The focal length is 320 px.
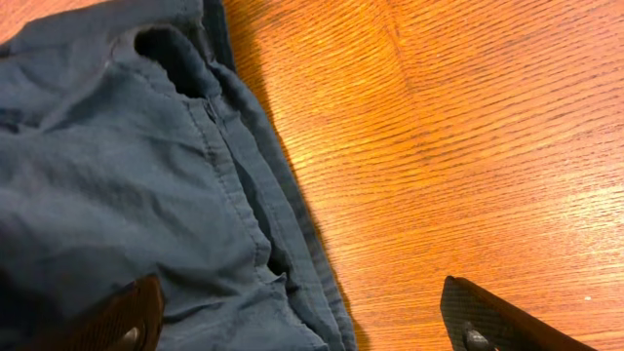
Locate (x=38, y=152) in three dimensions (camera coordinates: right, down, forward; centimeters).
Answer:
(-17.8, -1.4, 20.6)

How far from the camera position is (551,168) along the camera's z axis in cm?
15.1

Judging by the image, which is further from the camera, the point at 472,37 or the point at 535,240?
the point at 535,240

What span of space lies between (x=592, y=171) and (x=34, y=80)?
1.001 ft

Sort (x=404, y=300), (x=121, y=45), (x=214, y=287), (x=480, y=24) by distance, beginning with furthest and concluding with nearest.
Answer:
(x=214, y=287)
(x=404, y=300)
(x=121, y=45)
(x=480, y=24)

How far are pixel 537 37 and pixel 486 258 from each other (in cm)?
11.4

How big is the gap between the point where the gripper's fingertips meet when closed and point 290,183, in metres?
0.09

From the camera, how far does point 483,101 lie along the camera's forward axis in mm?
147

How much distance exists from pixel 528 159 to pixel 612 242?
0.06 meters

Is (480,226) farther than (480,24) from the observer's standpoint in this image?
Yes

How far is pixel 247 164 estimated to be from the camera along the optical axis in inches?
7.25

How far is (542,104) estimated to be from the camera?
0.467ft

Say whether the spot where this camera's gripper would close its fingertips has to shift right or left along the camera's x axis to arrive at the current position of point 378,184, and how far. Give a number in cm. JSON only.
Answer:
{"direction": "right", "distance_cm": 3.8}

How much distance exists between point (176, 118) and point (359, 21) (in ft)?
0.36

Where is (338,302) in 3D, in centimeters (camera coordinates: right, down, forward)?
(2.0, 8.4, 20.7)

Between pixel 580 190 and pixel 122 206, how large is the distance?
0.26m

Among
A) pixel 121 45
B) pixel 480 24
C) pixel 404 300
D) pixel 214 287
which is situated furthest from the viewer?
pixel 214 287

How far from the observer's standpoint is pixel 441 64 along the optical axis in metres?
0.14

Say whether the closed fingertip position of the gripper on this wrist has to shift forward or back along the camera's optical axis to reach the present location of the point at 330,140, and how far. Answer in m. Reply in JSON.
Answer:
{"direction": "forward", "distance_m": 0.074}

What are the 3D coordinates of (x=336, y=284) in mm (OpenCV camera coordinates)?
(18, 70, 203)

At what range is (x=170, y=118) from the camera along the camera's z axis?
7.12 inches

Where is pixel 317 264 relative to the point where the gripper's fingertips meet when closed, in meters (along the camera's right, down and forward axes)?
(0.006, 0.022, 0.104)

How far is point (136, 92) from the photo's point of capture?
0.18 meters

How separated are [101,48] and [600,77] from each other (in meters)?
0.24

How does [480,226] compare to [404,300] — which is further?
[404,300]

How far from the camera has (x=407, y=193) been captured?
171 mm

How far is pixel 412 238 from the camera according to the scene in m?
0.18
